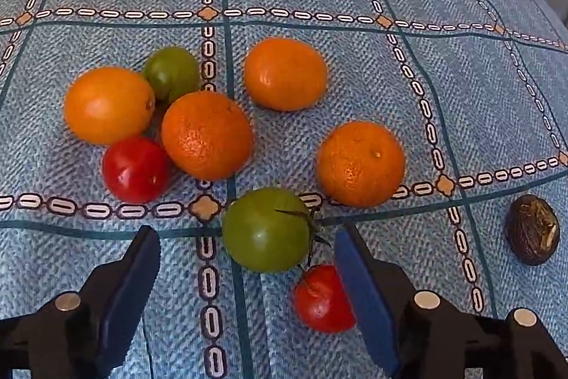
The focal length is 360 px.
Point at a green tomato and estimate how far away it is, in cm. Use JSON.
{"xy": [267, 229], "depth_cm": 11.9}
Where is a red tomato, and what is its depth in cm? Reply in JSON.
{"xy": [320, 299], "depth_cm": 11.6}
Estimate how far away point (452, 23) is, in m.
0.247
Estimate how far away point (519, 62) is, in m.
0.235
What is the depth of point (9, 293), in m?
0.113
